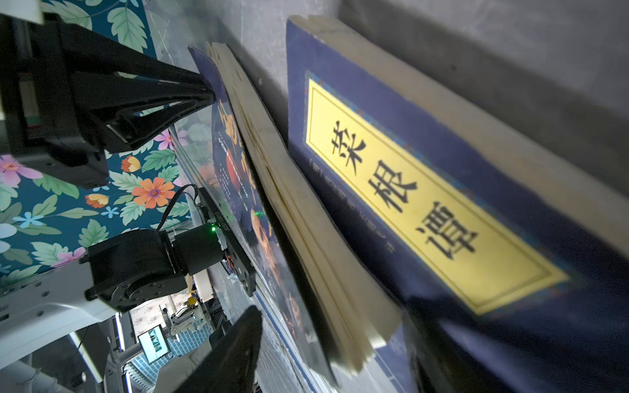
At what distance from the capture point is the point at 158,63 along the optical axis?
0.516 ft

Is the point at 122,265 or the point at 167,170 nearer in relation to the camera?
the point at 122,265

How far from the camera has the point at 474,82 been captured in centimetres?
6.2

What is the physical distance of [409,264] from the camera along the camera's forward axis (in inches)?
3.36

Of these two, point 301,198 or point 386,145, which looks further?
point 301,198

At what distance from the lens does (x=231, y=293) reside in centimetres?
50.7

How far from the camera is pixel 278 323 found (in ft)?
0.965

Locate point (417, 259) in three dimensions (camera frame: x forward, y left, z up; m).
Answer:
(0.081, -0.033, -0.024)

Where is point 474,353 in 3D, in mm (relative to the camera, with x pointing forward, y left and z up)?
(79, -52, -55)

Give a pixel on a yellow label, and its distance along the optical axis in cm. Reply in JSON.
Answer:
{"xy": [425, 190], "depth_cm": 6.7}

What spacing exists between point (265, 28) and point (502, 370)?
178mm

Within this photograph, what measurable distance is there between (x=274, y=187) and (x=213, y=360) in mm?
71

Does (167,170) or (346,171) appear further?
(167,170)

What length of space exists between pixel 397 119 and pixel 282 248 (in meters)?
0.087

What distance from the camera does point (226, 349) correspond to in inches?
2.65

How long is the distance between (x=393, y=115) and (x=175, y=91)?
16.7 centimetres

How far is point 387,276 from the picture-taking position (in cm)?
9.9

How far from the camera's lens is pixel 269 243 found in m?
0.158
